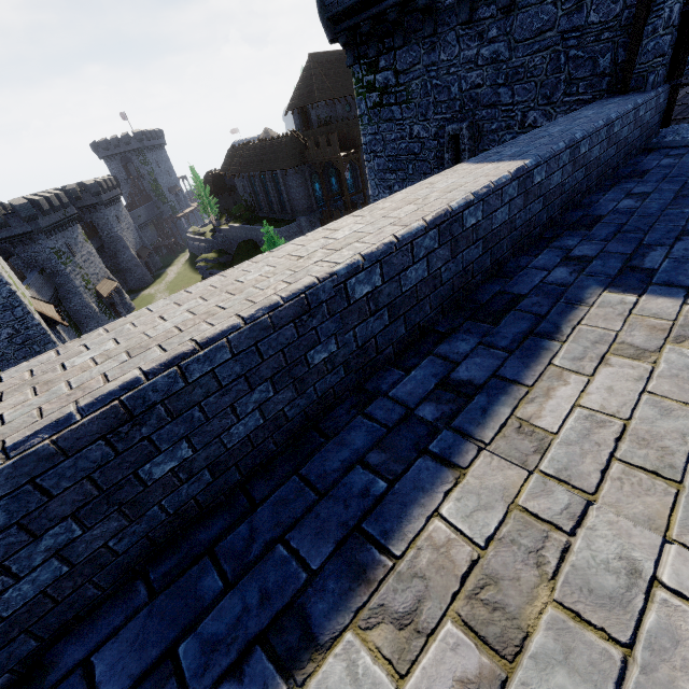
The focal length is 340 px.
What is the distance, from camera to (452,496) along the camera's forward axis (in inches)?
74.7

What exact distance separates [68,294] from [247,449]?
51.2 metres

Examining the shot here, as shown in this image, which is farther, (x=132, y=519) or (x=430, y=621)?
(x=132, y=519)

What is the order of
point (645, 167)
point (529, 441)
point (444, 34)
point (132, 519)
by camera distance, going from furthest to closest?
point (444, 34)
point (645, 167)
point (529, 441)
point (132, 519)

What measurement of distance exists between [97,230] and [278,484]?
69.7 meters

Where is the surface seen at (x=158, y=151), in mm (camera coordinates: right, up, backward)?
(-42754, 44489, -79312)

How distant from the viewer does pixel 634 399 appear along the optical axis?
7.17 feet

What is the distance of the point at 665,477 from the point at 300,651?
1982 millimetres

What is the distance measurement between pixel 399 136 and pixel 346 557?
41.6ft

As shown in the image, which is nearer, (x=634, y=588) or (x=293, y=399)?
(x=634, y=588)

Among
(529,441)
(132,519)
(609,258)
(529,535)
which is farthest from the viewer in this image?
(609,258)

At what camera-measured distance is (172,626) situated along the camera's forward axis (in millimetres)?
1655

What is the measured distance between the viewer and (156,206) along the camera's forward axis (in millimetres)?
78312

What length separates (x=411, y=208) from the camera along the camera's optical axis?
316cm

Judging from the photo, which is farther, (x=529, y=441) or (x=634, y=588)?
(x=529, y=441)

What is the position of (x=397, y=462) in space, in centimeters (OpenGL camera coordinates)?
(34, -74, -217)

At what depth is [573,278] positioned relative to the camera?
3.56m

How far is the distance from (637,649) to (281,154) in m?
48.7

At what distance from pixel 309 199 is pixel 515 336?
4650 centimetres

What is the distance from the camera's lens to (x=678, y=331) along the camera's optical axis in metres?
2.64

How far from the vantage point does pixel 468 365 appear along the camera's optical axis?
278 centimetres

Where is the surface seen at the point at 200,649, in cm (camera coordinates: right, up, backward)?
(-65, -138, -155)

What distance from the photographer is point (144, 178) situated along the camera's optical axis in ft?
253
